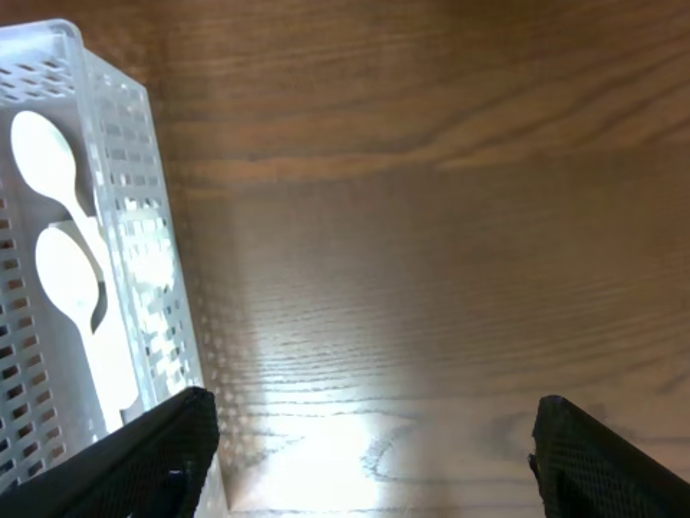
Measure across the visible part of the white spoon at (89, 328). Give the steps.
True size ≈ 13.2 cm
Endpoints: (45, 229), (125, 408)
Apparent size = √((125 - 45)² + (408 - 229)²) = 196 px
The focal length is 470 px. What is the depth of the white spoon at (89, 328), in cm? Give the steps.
Distance = focal length · true size / apparent size = 470 · 13.2 / 196 = 31.7 cm
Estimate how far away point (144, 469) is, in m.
0.074
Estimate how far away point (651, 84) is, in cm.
30.8
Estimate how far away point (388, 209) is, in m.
0.319
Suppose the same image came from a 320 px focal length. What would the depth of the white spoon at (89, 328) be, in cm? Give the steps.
Distance = focal length · true size / apparent size = 320 · 13.2 / 196 = 21.6 cm
